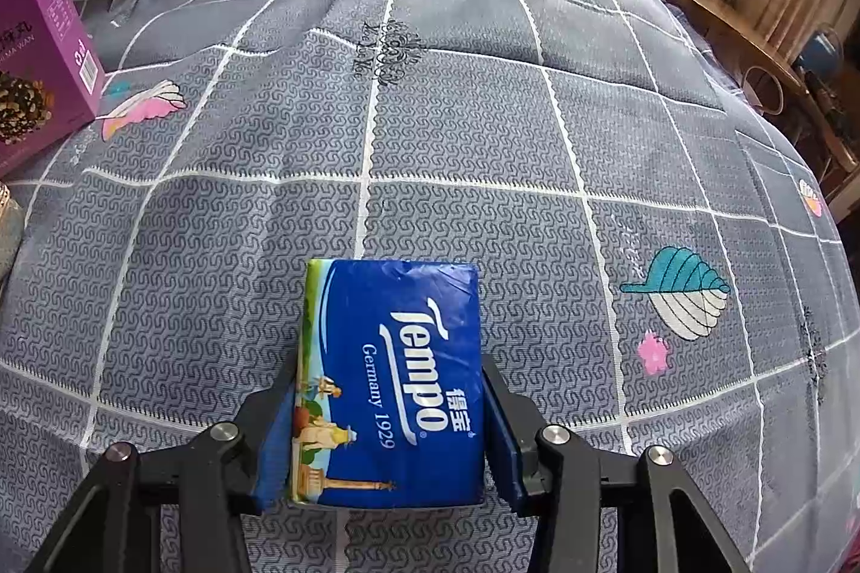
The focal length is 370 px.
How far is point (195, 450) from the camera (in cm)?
6.5
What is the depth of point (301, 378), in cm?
9.2
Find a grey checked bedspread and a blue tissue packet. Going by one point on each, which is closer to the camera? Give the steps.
Grey checked bedspread: pixel (346, 69), depth ≈ 19.2 cm
Blue tissue packet: pixel (389, 429), depth ≈ 8.6 cm
Comparison: 8.6 < 19.2
Answer: blue tissue packet
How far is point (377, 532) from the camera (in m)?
0.097
